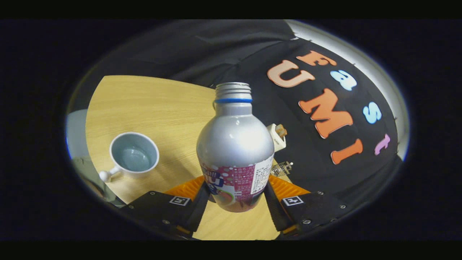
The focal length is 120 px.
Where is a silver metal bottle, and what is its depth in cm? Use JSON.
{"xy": [234, 144], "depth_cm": 8.0}
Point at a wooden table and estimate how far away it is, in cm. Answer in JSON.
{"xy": [159, 108], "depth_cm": 31.8}
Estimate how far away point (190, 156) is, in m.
0.323
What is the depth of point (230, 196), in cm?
9.6
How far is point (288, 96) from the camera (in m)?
0.793
